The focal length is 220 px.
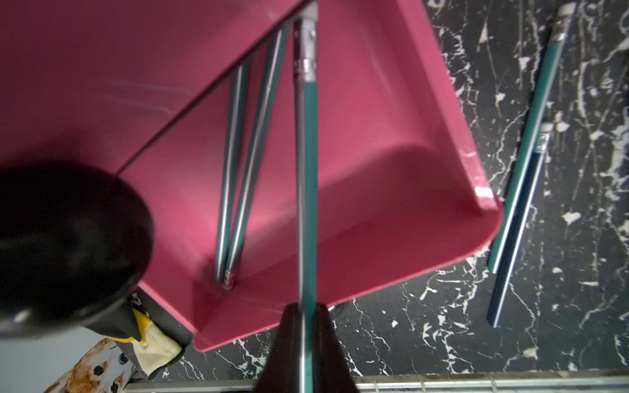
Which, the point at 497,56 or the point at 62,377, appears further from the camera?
the point at 62,377

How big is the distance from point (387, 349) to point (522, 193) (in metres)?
0.216

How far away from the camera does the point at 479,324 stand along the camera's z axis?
0.233 meters

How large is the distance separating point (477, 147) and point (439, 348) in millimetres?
222

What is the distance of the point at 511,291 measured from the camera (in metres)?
0.212

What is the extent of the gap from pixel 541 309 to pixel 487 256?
0.265ft

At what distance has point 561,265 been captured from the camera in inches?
7.63

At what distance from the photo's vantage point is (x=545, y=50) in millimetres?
142

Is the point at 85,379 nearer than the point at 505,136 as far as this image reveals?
No

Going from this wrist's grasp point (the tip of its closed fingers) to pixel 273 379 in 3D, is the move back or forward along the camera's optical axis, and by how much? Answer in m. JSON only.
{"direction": "back", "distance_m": 0.038}

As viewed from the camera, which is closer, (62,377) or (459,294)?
(459,294)

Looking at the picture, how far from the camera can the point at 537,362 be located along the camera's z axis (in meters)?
0.239

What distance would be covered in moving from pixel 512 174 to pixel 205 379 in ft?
1.617

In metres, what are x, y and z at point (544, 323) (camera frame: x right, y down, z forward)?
(0.237, 0.122, 0.219)

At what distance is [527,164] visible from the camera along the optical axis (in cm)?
16.5

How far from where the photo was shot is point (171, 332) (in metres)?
0.334

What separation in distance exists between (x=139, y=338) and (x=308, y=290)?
37.1cm

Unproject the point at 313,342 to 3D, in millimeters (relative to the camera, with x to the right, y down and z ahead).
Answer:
(2, 55, 86)

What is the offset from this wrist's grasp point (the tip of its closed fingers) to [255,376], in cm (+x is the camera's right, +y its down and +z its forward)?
(-8.1, 21.7, 24.5)

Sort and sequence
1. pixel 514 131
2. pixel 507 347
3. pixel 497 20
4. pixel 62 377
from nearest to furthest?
pixel 497 20, pixel 514 131, pixel 507 347, pixel 62 377

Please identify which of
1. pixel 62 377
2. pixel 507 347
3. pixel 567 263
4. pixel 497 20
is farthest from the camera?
pixel 62 377

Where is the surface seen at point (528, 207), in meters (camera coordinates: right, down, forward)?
(0.177, 0.011, 0.176)

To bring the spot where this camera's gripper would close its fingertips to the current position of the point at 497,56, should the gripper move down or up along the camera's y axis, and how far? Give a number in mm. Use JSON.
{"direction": "up", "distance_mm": 135}

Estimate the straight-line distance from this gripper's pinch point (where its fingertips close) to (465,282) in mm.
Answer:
200

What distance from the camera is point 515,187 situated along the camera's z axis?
0.173 meters

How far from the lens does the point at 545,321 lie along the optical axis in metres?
0.218

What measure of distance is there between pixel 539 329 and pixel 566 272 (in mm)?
70
